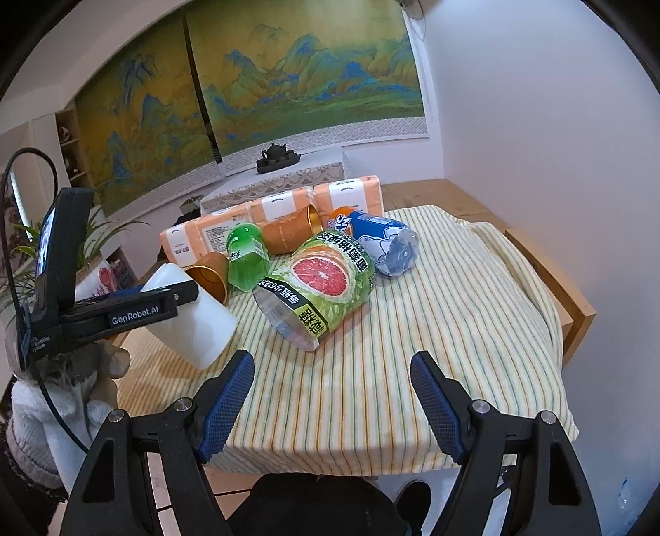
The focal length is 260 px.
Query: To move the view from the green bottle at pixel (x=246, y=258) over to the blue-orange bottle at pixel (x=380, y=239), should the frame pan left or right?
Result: Right.
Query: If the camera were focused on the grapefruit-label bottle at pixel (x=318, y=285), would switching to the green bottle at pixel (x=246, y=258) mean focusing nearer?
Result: No.
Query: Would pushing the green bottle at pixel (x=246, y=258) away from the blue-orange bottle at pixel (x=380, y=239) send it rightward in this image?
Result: No.
